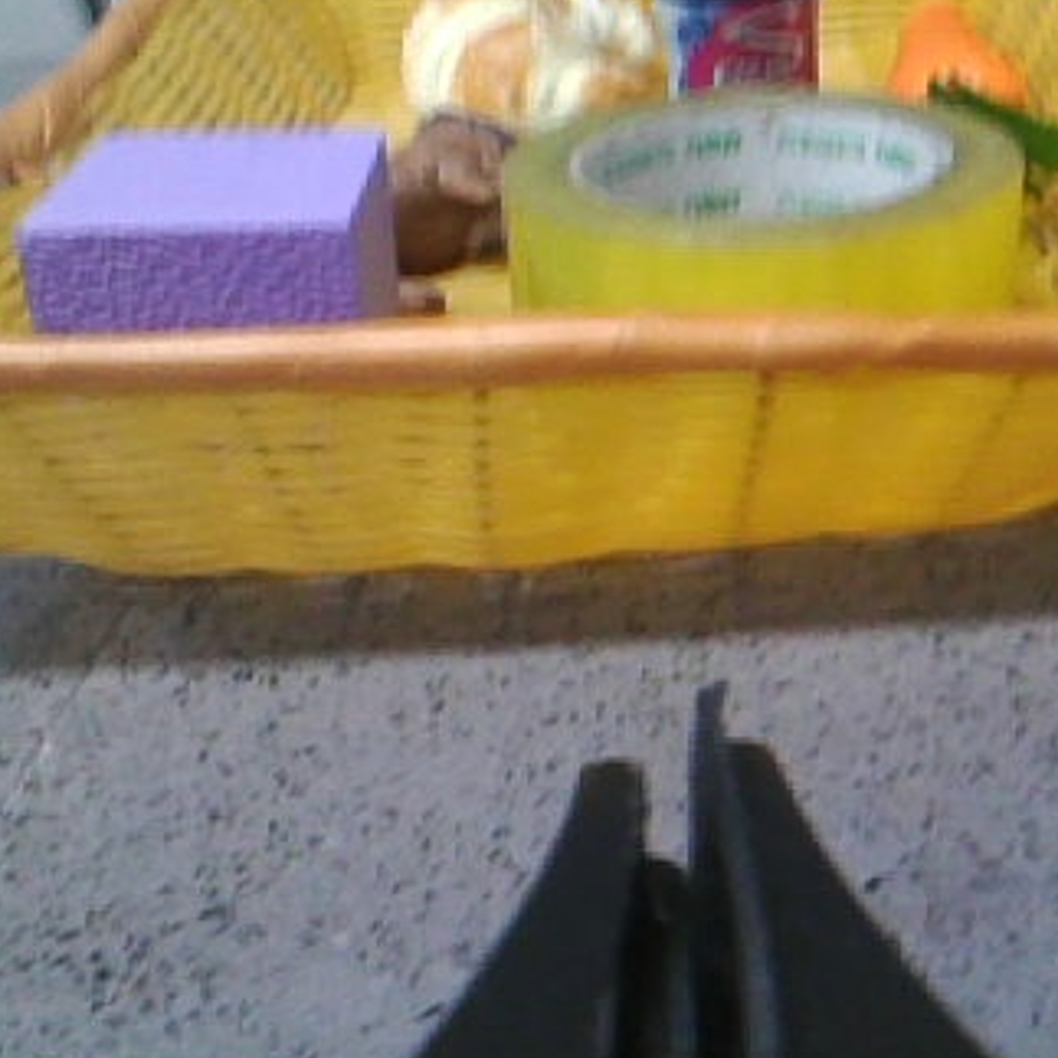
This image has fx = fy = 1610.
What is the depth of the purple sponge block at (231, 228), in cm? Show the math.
True size ~ 7.1 cm
Edge pixels: (17, 233), (391, 226)
Apparent size = sqrt((391 - 17)**2 + (233 - 226)**2) = 374 px
Distance from the camera = focal length * true size / apparent size = 1610 * 7.1 / 374 = 30.6 cm
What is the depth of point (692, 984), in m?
0.096
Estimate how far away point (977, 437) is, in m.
0.276
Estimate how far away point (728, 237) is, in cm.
30.0
